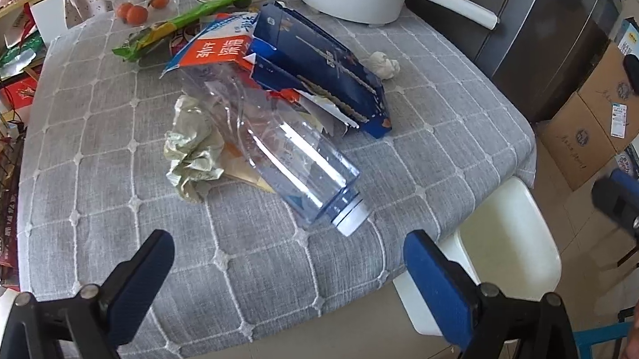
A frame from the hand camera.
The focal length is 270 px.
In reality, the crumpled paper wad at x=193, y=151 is 5.2cm wide.
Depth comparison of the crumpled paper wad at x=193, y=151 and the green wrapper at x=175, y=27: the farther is the green wrapper.
